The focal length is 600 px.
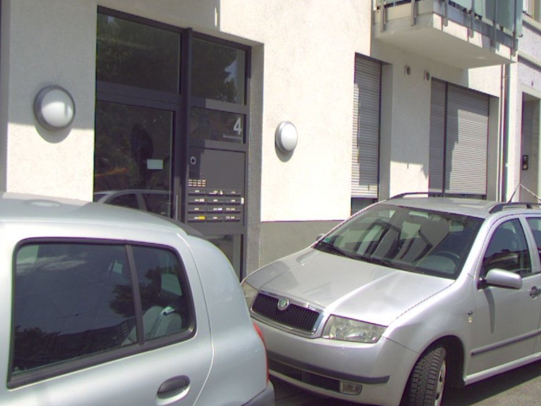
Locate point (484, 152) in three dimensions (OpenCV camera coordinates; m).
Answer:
(4.27, -0.98, 12.80)

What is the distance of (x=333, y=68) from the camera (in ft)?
28.0

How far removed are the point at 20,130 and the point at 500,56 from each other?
8.80 metres

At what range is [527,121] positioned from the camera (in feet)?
49.8

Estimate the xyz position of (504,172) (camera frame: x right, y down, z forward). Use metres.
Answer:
(4.74, -0.59, 13.02)

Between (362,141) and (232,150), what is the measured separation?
287 cm

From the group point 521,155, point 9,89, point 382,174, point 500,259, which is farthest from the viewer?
point 521,155

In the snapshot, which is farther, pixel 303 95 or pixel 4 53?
pixel 303 95

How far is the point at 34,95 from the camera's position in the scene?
520cm

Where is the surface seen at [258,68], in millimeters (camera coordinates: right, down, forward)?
(-157, -1616, 7554)

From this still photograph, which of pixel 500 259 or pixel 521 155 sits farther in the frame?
pixel 521 155

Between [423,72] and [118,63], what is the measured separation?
5.19 metres

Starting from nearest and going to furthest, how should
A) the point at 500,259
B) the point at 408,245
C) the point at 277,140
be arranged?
the point at 500,259 → the point at 408,245 → the point at 277,140

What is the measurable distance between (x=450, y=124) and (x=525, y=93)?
4.13 metres

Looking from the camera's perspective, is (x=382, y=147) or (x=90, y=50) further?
(x=382, y=147)

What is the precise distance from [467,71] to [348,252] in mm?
7903

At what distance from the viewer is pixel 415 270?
14.7 feet

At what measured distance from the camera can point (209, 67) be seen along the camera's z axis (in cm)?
911

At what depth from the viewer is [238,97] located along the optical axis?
7.81m

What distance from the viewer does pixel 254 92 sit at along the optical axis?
25.0 feet

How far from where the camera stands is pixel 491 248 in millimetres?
5572

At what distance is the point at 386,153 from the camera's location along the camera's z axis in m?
9.89

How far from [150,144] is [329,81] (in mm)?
2705
